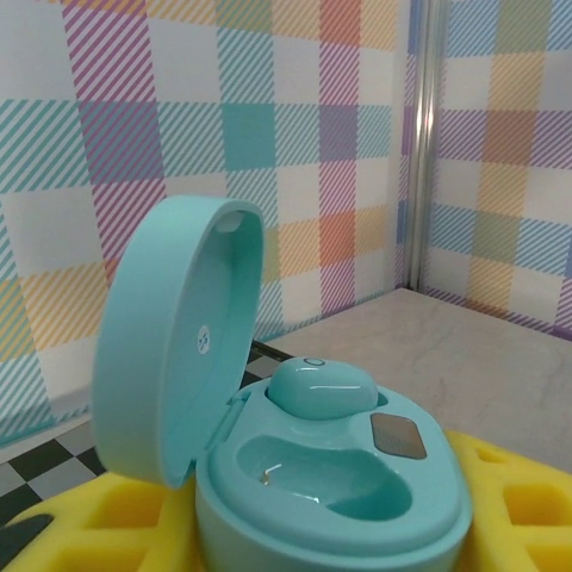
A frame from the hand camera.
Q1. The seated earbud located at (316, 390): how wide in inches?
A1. 0.4 in or so.

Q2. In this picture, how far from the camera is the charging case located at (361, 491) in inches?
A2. I'd say 2.6 in.

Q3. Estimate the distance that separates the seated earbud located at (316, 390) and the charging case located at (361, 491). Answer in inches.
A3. Roughly 0.7 in in a straight line.

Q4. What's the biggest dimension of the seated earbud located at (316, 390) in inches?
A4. Around 0.8 in long.

